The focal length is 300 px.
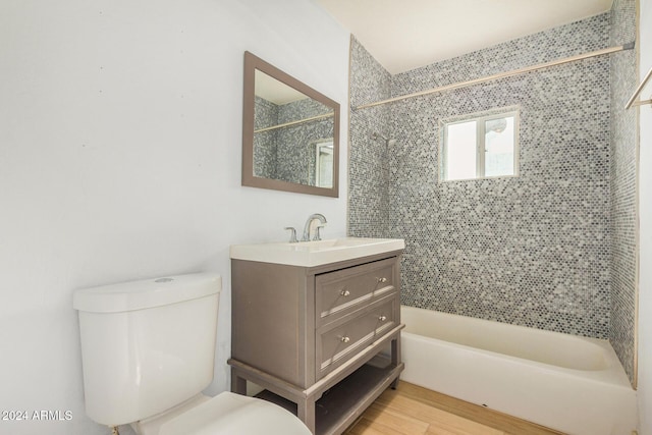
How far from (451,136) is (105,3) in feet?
8.59

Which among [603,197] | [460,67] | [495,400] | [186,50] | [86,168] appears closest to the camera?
[86,168]

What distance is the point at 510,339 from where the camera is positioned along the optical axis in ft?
7.47

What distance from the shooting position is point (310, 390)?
3.96ft

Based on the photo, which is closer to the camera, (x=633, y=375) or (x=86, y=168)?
(x=86, y=168)

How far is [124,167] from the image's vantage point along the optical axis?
3.62 feet

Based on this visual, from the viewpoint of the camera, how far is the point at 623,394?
4.77ft

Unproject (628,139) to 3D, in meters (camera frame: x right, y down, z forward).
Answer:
(1.66, -0.43, 1.64)

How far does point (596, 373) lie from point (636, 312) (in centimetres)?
41

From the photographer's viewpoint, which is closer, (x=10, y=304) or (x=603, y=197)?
(x=10, y=304)

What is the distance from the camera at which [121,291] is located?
0.92 metres

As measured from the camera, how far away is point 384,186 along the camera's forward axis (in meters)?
2.93

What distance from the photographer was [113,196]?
1074 mm

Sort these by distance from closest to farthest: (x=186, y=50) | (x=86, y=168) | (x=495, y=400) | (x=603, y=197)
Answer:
(x=86, y=168), (x=186, y=50), (x=495, y=400), (x=603, y=197)

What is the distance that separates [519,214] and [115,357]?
104 inches

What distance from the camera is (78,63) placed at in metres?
0.99

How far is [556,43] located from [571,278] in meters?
1.77

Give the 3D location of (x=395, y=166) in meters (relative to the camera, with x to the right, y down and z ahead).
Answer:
(0.69, -0.50, 2.96)

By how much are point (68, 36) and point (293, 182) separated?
1138mm

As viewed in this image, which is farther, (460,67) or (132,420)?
(460,67)

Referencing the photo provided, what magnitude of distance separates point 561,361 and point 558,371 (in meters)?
0.63

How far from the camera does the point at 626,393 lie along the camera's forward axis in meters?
1.45

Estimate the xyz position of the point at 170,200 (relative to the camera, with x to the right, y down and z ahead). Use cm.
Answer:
(-65, -7, 125)
